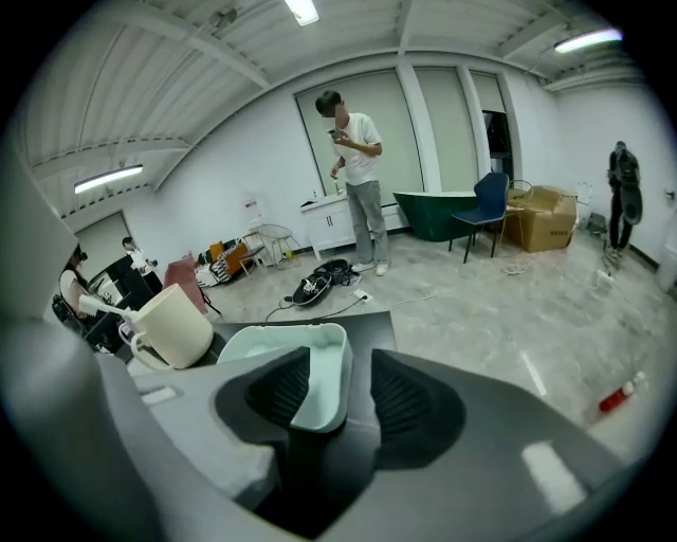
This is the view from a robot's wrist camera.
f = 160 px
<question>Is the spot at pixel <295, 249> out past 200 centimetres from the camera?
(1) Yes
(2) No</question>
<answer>1</answer>
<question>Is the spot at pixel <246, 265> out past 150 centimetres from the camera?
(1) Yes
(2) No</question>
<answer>1</answer>
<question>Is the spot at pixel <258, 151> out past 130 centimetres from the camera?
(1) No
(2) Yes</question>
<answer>2</answer>
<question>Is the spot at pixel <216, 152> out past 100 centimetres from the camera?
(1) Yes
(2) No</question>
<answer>1</answer>
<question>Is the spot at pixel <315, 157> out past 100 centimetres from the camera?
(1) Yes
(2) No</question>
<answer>1</answer>
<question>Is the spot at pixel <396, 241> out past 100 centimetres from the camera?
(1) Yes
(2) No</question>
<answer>1</answer>
